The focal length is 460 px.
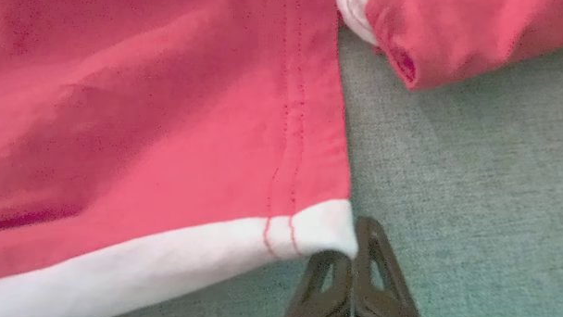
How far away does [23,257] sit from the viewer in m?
0.123

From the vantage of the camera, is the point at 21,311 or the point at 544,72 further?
the point at 544,72

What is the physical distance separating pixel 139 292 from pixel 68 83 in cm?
7.0

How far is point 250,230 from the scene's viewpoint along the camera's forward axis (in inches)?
3.92

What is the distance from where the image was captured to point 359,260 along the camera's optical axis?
8.6 cm

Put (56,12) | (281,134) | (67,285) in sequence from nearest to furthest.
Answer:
(67,285) → (281,134) → (56,12)

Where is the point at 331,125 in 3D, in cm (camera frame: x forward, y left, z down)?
(13.9, -1.5, -1.0)

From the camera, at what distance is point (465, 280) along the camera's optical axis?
0.118 meters

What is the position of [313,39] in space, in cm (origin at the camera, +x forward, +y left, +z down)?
(15.5, -1.1, -3.9)

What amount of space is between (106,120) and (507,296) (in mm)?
124

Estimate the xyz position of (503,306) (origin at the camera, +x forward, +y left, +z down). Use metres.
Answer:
(0.112, -0.059, 0.039)

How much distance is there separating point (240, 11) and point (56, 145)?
2.68 inches

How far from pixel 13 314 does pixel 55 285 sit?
0.044 ft

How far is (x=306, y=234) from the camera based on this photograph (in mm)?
94

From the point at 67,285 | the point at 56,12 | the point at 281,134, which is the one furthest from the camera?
the point at 56,12

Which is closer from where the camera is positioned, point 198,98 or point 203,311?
point 203,311

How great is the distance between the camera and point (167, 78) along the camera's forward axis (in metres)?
0.147

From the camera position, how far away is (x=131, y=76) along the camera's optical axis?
145 millimetres

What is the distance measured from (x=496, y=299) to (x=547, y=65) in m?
0.085

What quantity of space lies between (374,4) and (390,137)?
41 millimetres

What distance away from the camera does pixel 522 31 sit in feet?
0.411

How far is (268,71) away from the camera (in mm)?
153
